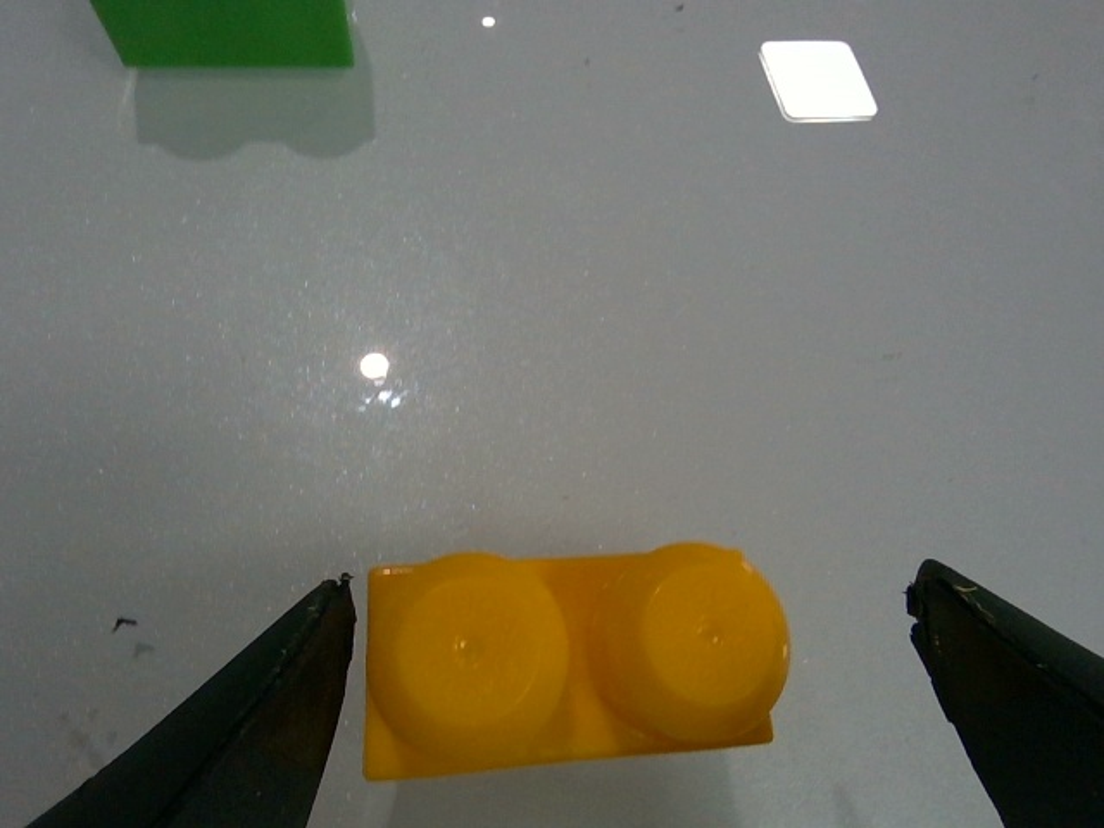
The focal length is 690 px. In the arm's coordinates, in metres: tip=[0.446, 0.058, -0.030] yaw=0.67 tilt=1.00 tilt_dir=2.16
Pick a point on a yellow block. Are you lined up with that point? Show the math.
Yellow block: pixel (577, 661)
Where the gripper would land, going straight down: (612, 568)
Error right in the picture ~ -0.005 m
Error up in the picture ~ -0.013 m
Picture right, in the arm's axes = (cos(yaw), sin(yaw)) = (cos(0.67), sin(0.67)) = (0.784, 0.621)
Picture up, in the arm's axes = (-sin(yaw), cos(yaw)) = (-0.621, 0.784)
Move = error right * picture right + error up * picture up = -0.005 * (0.784, 0.621) + (-0.013) * (-0.621, 0.784) = (0.004, -0.013) m
Goal = tip + move = (0.446, 0.058) + (0.004, -0.013) = (0.450, 0.045) m
Distance to move = sqrt(0.004**2 + (-0.013)**2) = 0.014 m
Lined up (within 0.02 m)? 0.014 < 0.02, so yes
